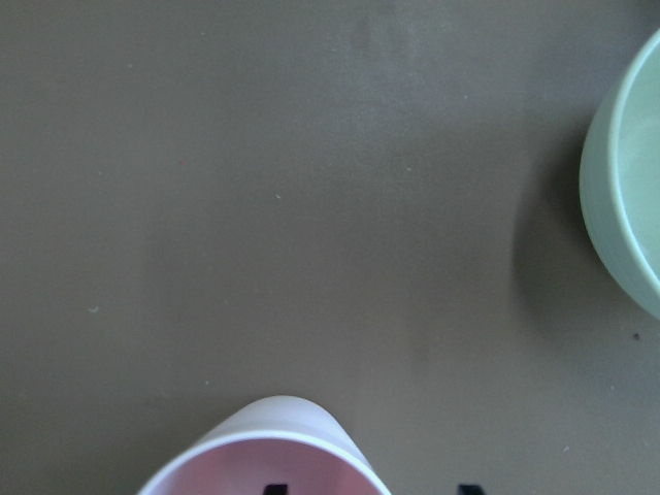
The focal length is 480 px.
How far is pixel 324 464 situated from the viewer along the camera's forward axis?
20.1 centimetres

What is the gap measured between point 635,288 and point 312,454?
0.460 ft

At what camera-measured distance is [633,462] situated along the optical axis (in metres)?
0.207

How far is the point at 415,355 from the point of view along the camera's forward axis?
0.679 ft

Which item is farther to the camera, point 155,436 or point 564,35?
point 564,35

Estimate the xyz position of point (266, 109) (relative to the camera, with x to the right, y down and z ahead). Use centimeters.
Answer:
(-2.9, -6.1, 21.3)

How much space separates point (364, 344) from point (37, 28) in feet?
0.663

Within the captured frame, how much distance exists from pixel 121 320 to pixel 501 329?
16.4 cm

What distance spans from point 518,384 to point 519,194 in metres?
0.084

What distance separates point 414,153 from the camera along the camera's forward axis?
0.703 feet

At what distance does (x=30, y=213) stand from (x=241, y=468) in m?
0.141

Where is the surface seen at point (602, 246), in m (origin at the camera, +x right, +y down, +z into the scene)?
(0.100, 0.000, 0.175)

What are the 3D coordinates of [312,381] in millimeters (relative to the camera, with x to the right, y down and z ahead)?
(-8, 58, 204)

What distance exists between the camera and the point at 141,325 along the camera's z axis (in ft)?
0.666

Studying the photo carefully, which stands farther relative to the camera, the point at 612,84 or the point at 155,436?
the point at 612,84

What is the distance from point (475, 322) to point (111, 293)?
15.8 centimetres

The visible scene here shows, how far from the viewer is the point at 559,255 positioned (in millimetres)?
213

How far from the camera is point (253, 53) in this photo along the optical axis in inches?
8.46

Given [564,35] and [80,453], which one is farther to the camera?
[564,35]

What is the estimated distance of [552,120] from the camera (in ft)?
0.715

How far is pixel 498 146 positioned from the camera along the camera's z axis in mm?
216
